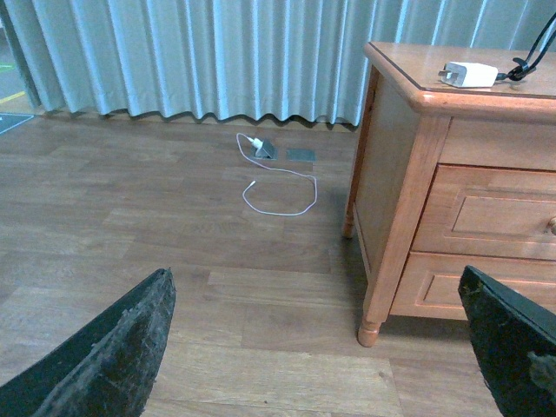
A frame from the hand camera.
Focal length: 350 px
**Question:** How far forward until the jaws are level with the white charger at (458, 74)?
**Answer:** 345 mm in the pointing direction.

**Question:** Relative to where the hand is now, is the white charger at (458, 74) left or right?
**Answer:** Right for the white charger at (458, 74).

